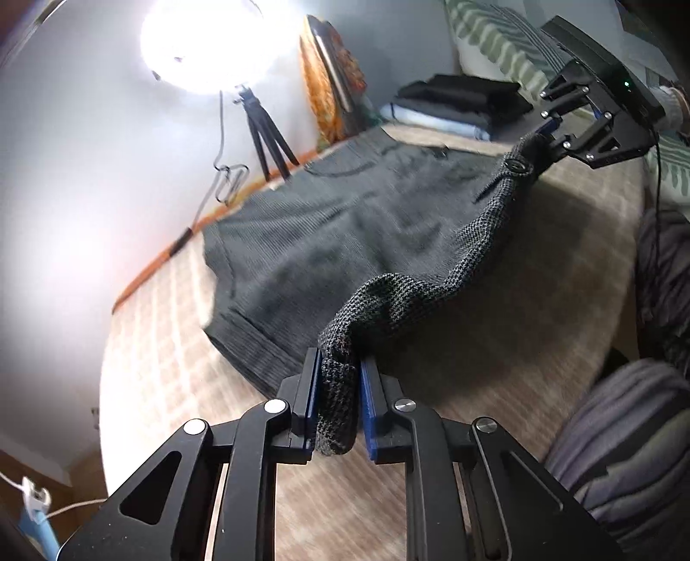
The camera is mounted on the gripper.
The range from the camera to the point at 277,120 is 0.487 metres.
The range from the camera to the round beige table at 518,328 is 0.169 metres.
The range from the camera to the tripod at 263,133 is 0.411 metres.
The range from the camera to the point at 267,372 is 0.198 metres.
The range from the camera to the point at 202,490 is 0.046 metres.
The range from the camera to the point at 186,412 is 0.210 metres.
